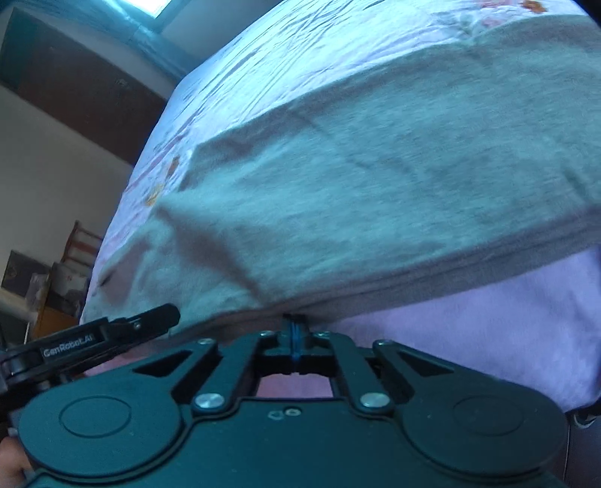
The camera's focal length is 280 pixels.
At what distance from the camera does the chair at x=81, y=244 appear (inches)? About 69.2 in
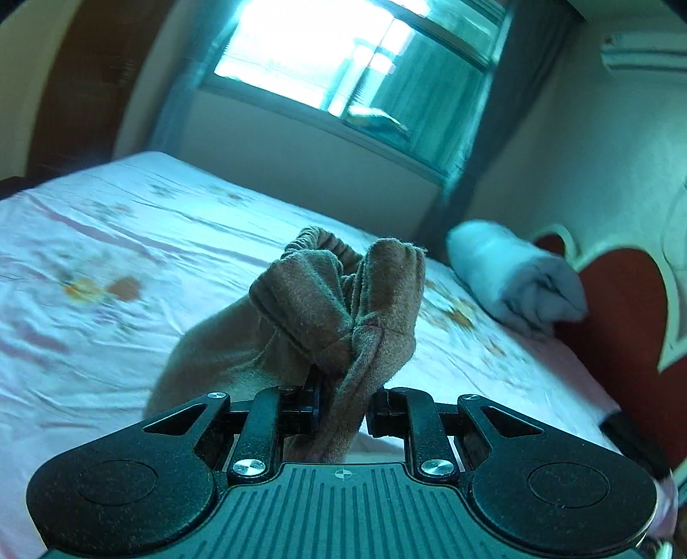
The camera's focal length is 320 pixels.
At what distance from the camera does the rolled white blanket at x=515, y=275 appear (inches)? About 39.5 in
